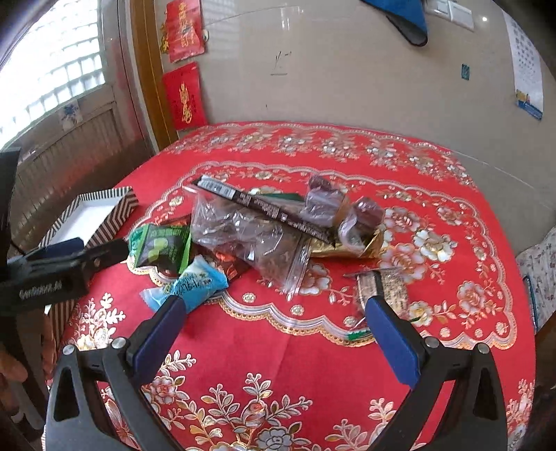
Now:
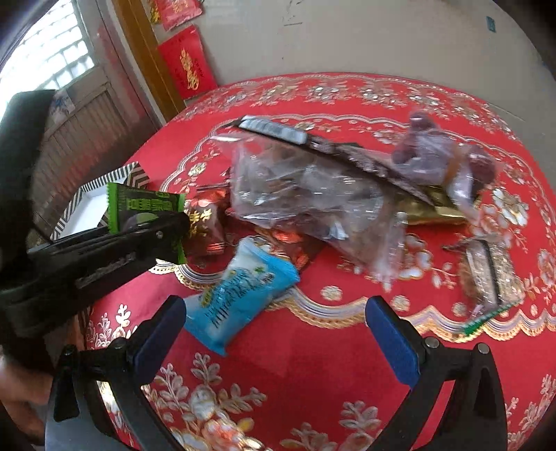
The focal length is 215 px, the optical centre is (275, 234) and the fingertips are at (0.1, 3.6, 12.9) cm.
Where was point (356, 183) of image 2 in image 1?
[266, 224]
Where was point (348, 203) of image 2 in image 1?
[260, 237]
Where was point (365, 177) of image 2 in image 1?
[273, 221]
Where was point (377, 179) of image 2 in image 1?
[281, 222]
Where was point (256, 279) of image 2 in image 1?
[200, 280]
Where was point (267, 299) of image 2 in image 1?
[206, 296]
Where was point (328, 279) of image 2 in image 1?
[248, 288]
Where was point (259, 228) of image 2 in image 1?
[206, 249]
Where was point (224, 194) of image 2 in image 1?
[186, 224]
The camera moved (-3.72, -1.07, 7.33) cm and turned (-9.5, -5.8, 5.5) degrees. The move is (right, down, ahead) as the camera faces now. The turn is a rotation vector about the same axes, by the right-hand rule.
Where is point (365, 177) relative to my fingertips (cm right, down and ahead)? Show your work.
Match in image 1: (273, 221)
Lens distortion: too large to triangulate
Estimated depth ~ 10.9 cm
Right of the camera ~ 5.0 cm
Down from the camera ~ -3.2 cm
From the fingertips = (right, down, depth) - fingertips = (5.0, -3.2, 10.9) - (0.1, 3.6, 12.9) = (4.9, -6.8, -2.0) cm
Would closing now pinch that exact spot? no
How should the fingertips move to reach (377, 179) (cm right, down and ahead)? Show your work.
Match in image 1: (281, 222)
Lens distortion: too large to triangulate
Estimated depth ~ 10.9 cm
Right of the camera ~ 5.8 cm
Down from the camera ~ -3.1 cm
From the fingertips = (right, down, depth) - fingertips = (5.8, -3.1, 10.9) - (0.1, 3.6, 12.9) = (5.7, -6.7, -2.0) cm
Would closing now pinch that exact spot? no
